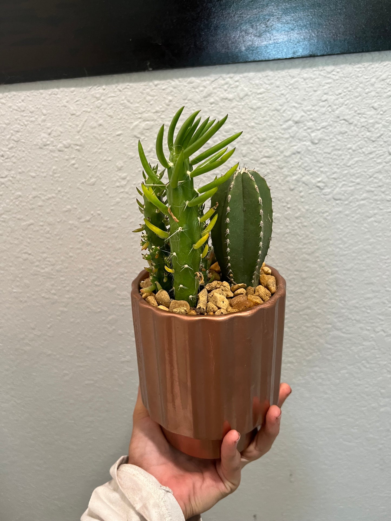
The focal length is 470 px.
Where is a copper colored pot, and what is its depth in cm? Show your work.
Pixel: (209, 369)
Edges: (151, 416), (284, 308)
Span in the image = sqrt((284 - 151)**2 + (416 - 308)**2) = 171 px
True span ~ 13.1 cm
Distance = focal length * true span / span in the image = 470 * 13.1 / 171 = 36.0 cm
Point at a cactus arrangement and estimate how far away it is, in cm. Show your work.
Pixel: (195, 224)
Edges: (183, 107), (209, 306)
Span in the image = sqrt((209 - 183)**2 + (306 - 107)**2) = 201 px
True span ~ 14.9 cm
Distance = focal length * true span / span in the image = 470 * 14.9 / 201 = 34.8 cm
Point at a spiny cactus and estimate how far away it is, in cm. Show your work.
Pixel: (185, 199)
Edges: (176, 299), (193, 113)
Span in the image = sqrt((193 - 176)**2 + (299 - 113)**2) = 187 px
True span ~ 12.9 cm
Distance = focal length * true span / span in the image = 470 * 12.9 / 187 = 32.4 cm
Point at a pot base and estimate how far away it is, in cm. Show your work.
Pixel: (204, 444)
Edges: (172, 444), (249, 444)
Span in the image = 249 - 172 = 77 px
True span ~ 6.5 cm
Distance = focal length * true span / span in the image = 470 * 6.5 / 77 = 39.7 cm
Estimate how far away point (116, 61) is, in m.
0.52
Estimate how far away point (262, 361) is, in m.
0.36
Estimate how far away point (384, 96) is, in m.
0.49
